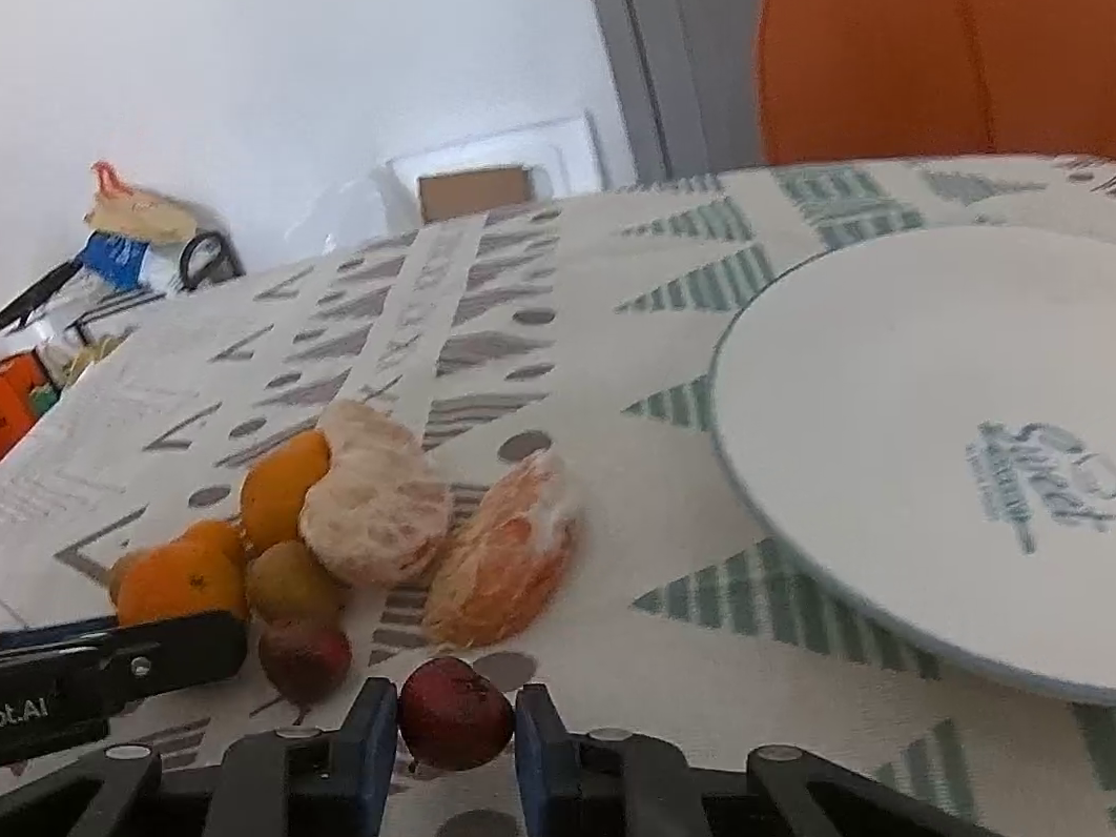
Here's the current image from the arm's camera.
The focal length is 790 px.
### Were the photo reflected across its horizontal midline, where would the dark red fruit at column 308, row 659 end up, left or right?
left

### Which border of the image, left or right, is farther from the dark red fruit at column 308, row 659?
right

